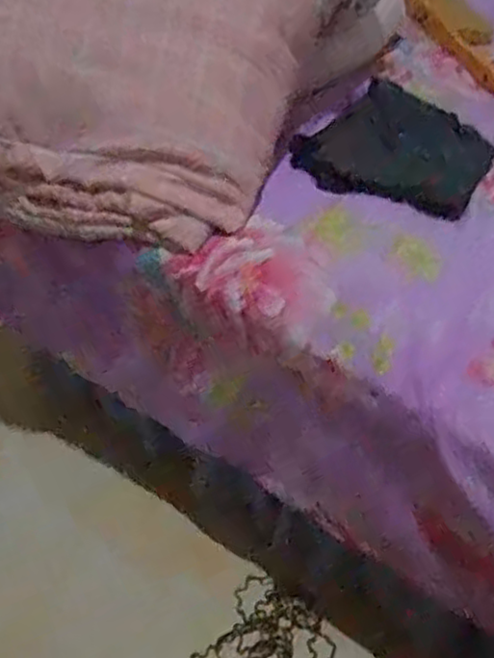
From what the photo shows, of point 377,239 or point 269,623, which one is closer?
point 377,239

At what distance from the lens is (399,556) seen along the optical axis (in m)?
0.69

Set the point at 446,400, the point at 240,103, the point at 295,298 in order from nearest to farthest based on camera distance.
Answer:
the point at 446,400, the point at 295,298, the point at 240,103

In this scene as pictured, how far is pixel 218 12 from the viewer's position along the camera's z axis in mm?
758

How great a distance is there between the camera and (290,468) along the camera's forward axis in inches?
29.90

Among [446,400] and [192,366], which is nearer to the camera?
[446,400]

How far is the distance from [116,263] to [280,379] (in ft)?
0.73

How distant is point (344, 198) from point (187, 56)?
0.21 m

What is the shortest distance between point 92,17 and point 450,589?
0.66m

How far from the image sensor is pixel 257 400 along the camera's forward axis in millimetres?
749

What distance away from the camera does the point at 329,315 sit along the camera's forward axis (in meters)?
0.67

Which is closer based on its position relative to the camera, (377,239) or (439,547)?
(439,547)

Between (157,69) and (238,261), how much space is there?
20.6 centimetres

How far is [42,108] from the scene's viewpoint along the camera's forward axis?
77.7cm

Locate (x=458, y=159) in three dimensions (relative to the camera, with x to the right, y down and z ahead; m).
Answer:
(0.233, -0.184, 0.809)

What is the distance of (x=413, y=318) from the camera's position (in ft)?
2.17

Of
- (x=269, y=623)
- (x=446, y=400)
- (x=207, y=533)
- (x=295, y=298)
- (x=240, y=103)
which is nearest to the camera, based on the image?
(x=446, y=400)

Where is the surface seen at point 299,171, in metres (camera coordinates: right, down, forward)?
(0.057, -0.166, 0.793)

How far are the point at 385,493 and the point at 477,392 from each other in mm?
141

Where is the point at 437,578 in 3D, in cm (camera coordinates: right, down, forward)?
(18.5, 24.2, 66.3)

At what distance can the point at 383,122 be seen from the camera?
2.658 ft

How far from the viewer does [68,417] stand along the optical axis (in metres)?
1.07

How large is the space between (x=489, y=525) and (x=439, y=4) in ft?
2.75
